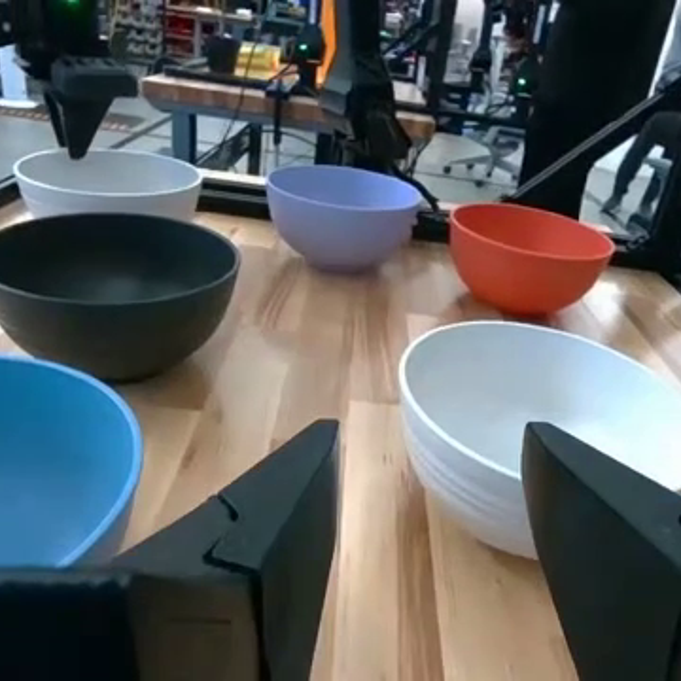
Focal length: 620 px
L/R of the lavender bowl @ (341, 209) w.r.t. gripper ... left
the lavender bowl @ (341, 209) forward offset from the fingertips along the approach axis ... 42.5 cm
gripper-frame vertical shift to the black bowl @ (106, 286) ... down by 4.9 cm
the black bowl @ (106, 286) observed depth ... 41.9 cm
